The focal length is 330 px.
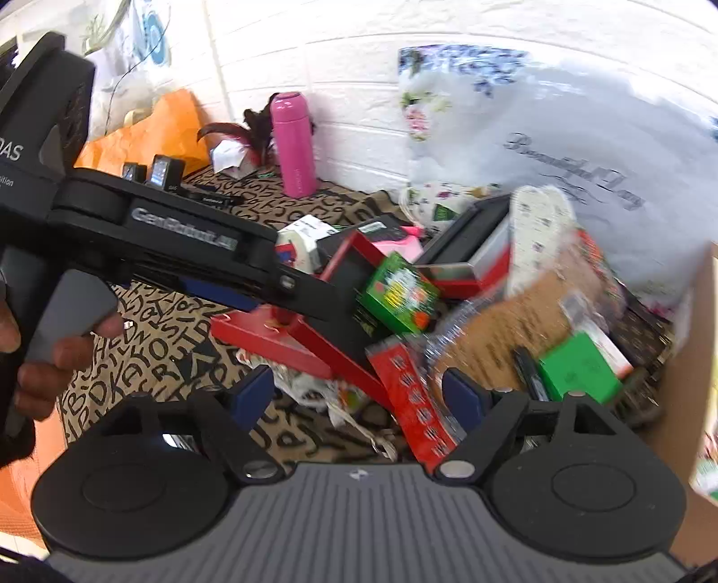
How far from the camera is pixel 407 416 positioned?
227mm

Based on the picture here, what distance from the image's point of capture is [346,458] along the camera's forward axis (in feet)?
0.81

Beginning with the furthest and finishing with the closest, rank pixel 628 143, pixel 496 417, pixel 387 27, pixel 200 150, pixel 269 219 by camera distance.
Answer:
pixel 200 150, pixel 269 219, pixel 387 27, pixel 628 143, pixel 496 417

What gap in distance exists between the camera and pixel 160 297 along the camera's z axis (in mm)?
400

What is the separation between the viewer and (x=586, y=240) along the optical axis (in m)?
0.28

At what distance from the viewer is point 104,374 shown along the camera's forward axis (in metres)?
0.31

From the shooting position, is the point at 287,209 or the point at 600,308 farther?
the point at 287,209

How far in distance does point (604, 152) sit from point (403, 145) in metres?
0.28

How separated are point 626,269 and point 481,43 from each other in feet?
0.99

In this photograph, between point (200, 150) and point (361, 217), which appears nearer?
point (361, 217)

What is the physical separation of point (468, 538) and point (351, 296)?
0.25 metres

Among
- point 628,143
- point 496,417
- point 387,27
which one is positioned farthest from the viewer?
point 387,27

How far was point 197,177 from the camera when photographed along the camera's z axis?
28.44 inches

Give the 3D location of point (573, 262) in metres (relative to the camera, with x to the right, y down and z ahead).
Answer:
(0.200, -0.033, 0.271)

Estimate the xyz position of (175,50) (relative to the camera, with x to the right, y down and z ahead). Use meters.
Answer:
(-0.528, -0.696, 0.629)

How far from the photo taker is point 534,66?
251 millimetres

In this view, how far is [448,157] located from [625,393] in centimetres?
33.6

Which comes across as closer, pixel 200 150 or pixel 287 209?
pixel 287 209

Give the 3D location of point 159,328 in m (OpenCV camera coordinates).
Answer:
(-0.257, 0.039, 0.361)

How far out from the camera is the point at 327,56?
42.3 cm

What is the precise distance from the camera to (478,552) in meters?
0.04

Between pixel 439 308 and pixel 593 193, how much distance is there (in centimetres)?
21.7

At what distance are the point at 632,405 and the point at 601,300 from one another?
0.11 m
